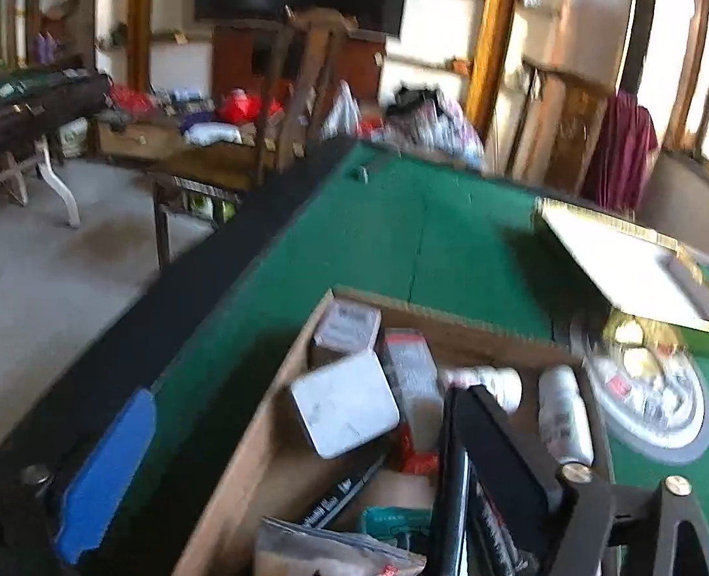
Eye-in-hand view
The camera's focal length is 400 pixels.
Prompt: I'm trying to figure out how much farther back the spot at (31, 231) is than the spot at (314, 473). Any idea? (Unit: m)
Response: 1.29 m farther.

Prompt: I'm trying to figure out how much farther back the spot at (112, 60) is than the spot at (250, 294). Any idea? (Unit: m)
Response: 1.80 m farther.

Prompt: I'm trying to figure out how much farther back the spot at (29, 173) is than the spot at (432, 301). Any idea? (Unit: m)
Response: 1.58 m farther.

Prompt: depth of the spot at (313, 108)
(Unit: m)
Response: Its depth is about 1.21 m.

